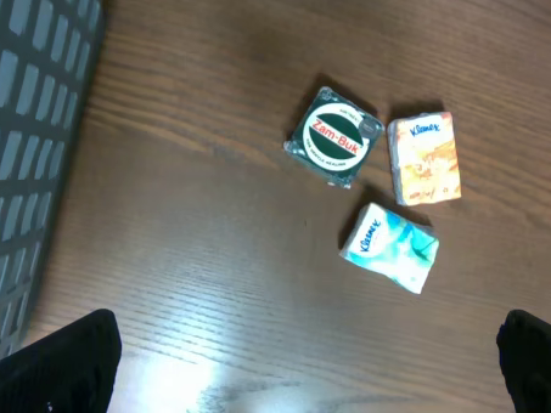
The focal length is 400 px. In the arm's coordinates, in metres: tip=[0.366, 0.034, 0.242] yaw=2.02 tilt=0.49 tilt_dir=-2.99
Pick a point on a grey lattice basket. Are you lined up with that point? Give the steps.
Grey lattice basket: at (9, 28)
Where the gripper would land: (260, 238)
Error right in the image ~ -0.121 m
Error up in the image ~ 0.111 m
Image right, in the arm's axes = (cos(yaw), sin(yaw)) = (cos(2.02), sin(2.02)) = (-0.434, 0.901)
Image up, in the arm's axes = (-sin(yaw), cos(yaw)) = (-0.901, -0.434)
Move = error right * image right + error up * image up = -0.121 * (-0.434, 0.901) + 0.111 * (-0.901, -0.434) = (-0.047, -0.157) m
Goal = tip + move = (0.366, 0.034) + (-0.047, -0.157) = (0.319, -0.123) m
Length of the move = sqrt((-0.047)**2 + (-0.157)**2) = 0.164 m
Lined up (within 0.02 m)? 0.164 >= 0.02, so no
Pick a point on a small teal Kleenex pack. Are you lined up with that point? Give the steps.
Small teal Kleenex pack: at (391, 247)
Where the gripper would land: (260, 238)
Error right in the image ~ 0.104 m
Error up in the image ~ -0.005 m
Image right, in the arm's axes = (cos(yaw), sin(yaw)) = (cos(2.02), sin(2.02)) = (-0.434, 0.901)
Image up, in the arm's axes = (-sin(yaw), cos(yaw)) = (-0.901, -0.434)
Move = error right * image right + error up * image up = 0.104 * (-0.434, 0.901) + (-0.005) * (-0.901, -0.434) = (-0.041, 0.096) m
Goal = tip + move = (0.366, 0.034) + (-0.041, 0.096) = (0.325, 0.130) m
Length of the move = sqrt((-0.041)**2 + 0.096**2) = 0.104 m
Lined up (within 0.02 m)? 0.104 >= 0.02, so no
